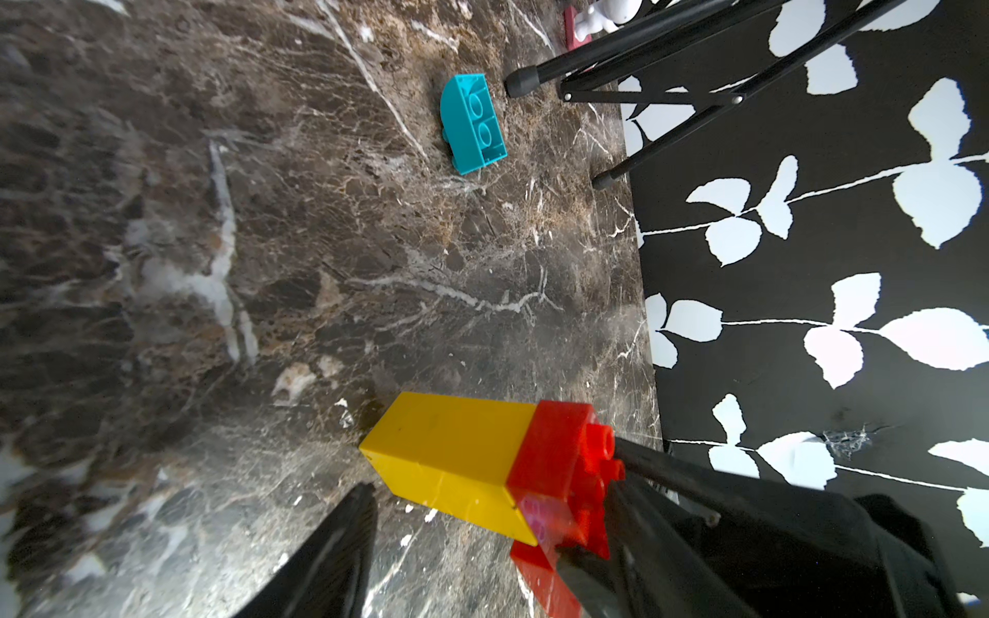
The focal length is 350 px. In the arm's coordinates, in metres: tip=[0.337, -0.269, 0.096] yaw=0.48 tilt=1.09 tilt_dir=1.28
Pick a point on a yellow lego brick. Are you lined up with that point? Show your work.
Yellow lego brick: at (441, 447)
Going straight down, the gripper lands at: (329, 459)
Offset right in the picture ~ 0.016 m
Offset up in the picture ~ 0.006 m
Picture right, in the arm's axes = (cos(yaw), sin(yaw)) = (cos(0.48), sin(0.48)) = (0.887, 0.462)
Picture up, in the arm's axes = (-sin(yaw), cos(yaw)) = (-0.462, 0.887)
Move = offset right * picture right + offset up * picture up = 0.016 * (0.887, 0.462) + 0.006 * (-0.462, 0.887) = (0.011, 0.013) m
New position = tip + move = (0.337, -0.269) + (0.011, 0.013) = (0.348, -0.256) m
Distance to move = sqrt(0.011**2 + 0.013**2) = 0.017 m
Lined up (within 0.02 m)? 0.017 < 0.02, so yes
